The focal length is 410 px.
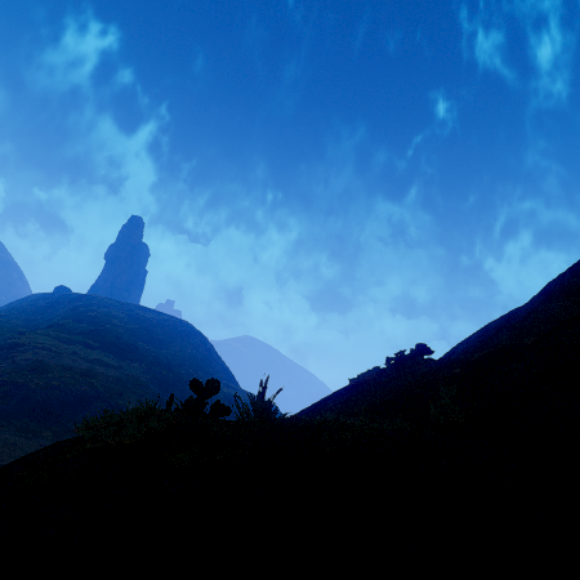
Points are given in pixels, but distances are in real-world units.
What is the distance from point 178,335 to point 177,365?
12955 millimetres

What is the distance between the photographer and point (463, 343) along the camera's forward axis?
13.4 metres

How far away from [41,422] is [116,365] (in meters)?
24.3

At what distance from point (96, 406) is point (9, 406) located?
6.38 meters

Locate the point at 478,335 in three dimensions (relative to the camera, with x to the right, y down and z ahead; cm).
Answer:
(569, 135, 1271)

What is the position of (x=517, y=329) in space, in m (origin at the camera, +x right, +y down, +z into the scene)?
(4.62, 0.77, 8.56)

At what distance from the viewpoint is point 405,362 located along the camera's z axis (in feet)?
31.7

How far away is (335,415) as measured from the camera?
382cm

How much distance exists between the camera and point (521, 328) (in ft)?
27.6

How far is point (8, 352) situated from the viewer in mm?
40513

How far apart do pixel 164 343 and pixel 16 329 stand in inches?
854

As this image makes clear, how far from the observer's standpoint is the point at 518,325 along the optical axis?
28.6 ft

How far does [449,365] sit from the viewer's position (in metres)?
6.76

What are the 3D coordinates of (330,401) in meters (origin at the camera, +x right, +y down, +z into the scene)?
(0.90, 2.46, 9.40)

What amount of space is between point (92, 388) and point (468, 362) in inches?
1416

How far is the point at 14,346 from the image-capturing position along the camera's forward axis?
4279cm

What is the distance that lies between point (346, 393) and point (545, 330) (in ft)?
14.5

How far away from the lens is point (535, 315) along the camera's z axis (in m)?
8.49
